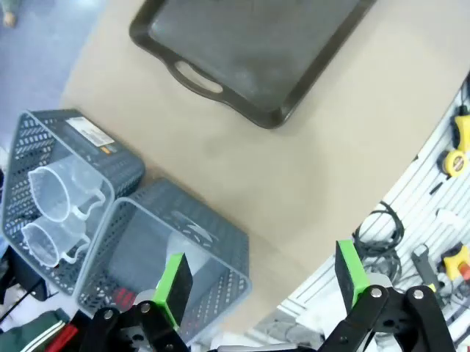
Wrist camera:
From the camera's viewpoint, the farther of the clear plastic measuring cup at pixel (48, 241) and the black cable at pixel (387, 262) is the black cable.
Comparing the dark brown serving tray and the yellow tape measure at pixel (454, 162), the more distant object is the yellow tape measure.
